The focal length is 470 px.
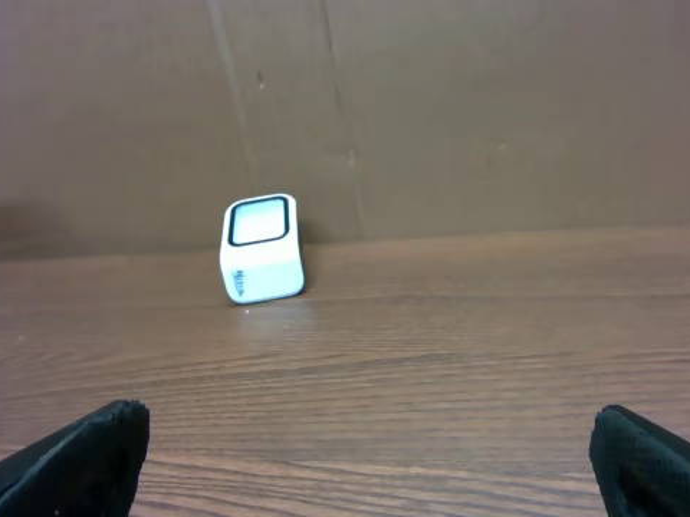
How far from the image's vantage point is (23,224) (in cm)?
79.6

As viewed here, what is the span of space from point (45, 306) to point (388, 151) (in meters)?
0.49

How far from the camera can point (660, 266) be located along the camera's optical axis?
1.519ft

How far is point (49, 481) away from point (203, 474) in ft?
0.95

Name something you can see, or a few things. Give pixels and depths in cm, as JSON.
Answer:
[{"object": "brown cardboard wall", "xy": [562, 115], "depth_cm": 52.3}, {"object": "scanner", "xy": [262, 249], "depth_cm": 51.2}]

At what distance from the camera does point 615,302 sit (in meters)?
0.42

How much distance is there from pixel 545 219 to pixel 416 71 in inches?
9.74

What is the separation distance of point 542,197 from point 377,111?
234mm

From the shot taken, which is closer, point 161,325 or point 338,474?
point 338,474

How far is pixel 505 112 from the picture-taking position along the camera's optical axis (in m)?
0.54

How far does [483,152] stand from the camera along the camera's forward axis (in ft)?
1.85

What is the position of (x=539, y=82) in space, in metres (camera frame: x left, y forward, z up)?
(-0.221, 0.514, 0.200)

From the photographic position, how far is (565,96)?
0.51 metres

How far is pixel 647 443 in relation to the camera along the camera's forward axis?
7.4cm

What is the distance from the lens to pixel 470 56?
20.39 inches

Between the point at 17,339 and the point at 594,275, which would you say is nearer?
the point at 594,275

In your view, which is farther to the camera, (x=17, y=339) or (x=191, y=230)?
(x=191, y=230)

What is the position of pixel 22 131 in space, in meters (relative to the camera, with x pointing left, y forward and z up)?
(0.477, 0.713, 0.189)
